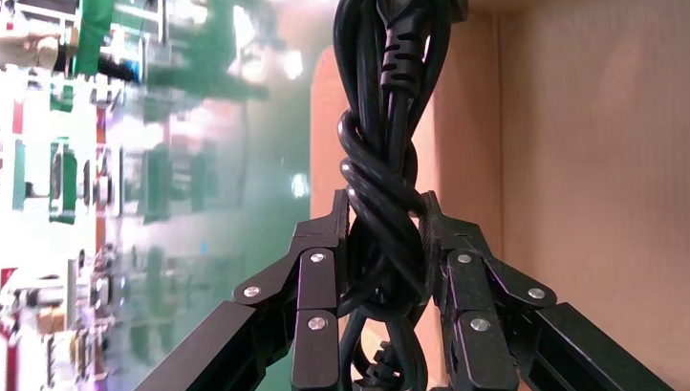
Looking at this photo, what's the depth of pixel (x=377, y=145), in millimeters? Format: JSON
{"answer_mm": 144}
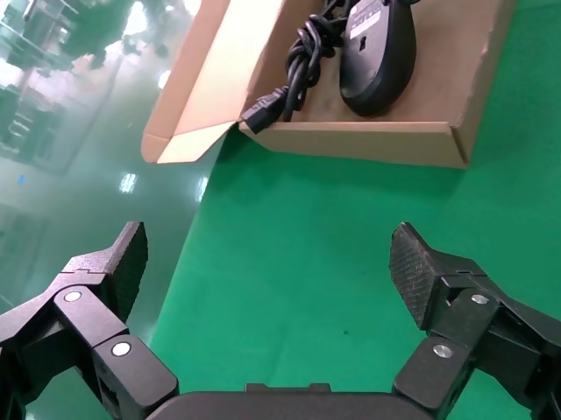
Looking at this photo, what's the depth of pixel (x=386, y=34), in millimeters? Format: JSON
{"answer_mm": 284}
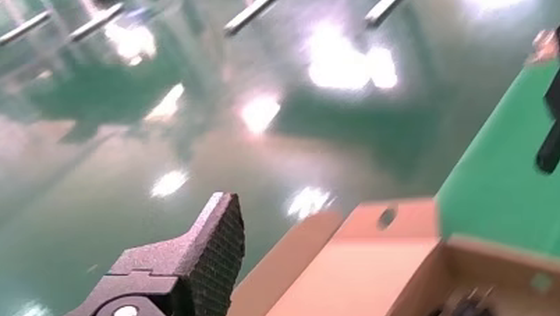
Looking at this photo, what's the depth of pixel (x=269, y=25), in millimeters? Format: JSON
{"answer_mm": 3858}
